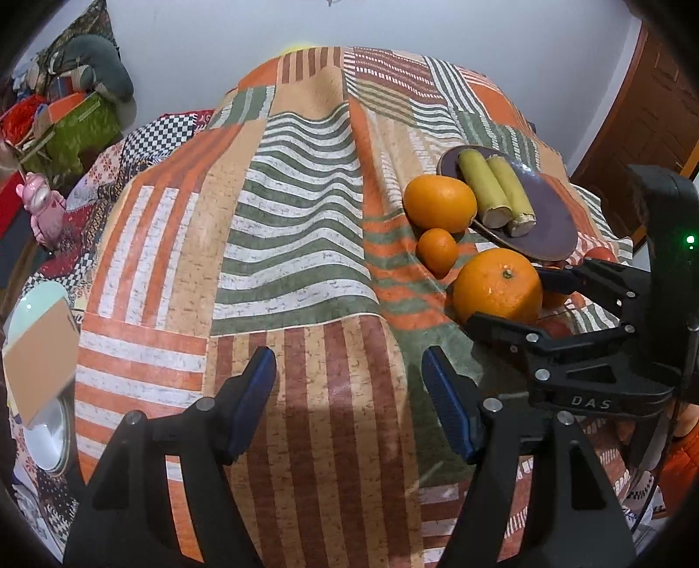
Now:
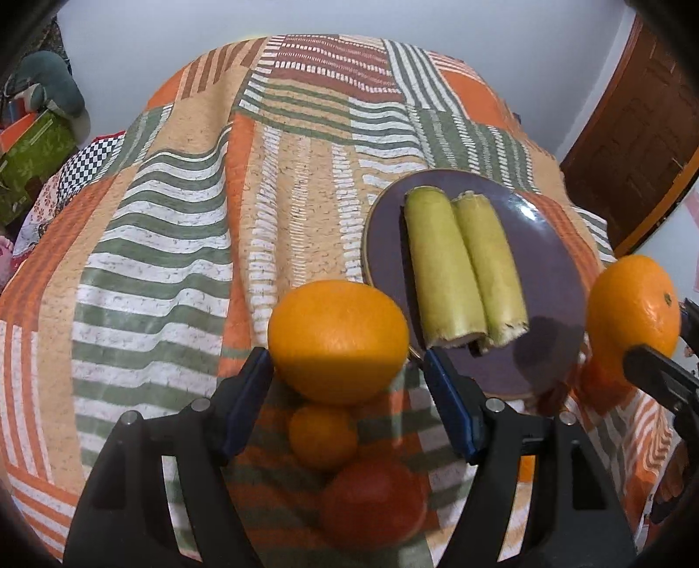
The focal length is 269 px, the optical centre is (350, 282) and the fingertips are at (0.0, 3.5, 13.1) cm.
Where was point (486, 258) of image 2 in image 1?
[508, 186]
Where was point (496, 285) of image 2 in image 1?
[515, 198]
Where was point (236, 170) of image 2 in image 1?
[360, 127]
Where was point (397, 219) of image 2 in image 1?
[454, 168]
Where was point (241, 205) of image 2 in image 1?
[370, 143]
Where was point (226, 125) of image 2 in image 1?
[343, 102]
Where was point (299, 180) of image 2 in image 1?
[393, 142]
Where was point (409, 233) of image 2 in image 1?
[463, 171]
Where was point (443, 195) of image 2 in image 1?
[481, 155]
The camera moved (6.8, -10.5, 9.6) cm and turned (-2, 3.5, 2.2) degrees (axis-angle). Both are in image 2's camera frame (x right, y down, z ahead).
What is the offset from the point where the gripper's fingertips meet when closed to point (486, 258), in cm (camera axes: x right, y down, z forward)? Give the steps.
Match in image 1: (508, 186)
Lens distortion: too large to triangulate
Depth by eye ≈ 15.1 cm
Right of the camera ≈ 8.4 cm
Down from the camera ≈ -1.4 cm
From the fingertips = (right, down, depth) - fingertips = (8.4, -1.4, 15.1) - (0.0, 3.5, 13.1) = (8.4, -4.9, 2.0) cm
Would the fingertips close on that exact spot? no
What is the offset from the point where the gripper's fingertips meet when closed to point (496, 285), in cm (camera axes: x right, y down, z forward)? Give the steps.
Match in image 1: (515, 198)
Lens distortion: too large to triangulate
Depth by eye ≈ 14.2 cm
Right of the camera ≈ 8.6 cm
Down from the camera ≈ 0.2 cm
From the fingertips = (right, down, depth) - fingertips = (8.6, 0.2, 14.2) - (0.0, 3.5, 13.1) = (8.6, -3.3, 1.1) cm
Would the fingertips close on that exact spot? no
